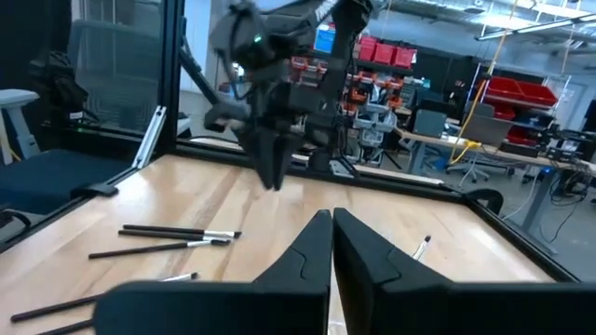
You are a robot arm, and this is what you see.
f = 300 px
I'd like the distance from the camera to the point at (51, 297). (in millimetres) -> 277 mm
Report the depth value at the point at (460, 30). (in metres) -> 4.114 m
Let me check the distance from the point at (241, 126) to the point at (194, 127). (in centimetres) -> 92.6 cm
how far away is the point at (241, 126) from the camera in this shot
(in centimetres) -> 37.9 cm
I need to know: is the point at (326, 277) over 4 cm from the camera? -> Yes
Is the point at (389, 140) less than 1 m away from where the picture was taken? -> No
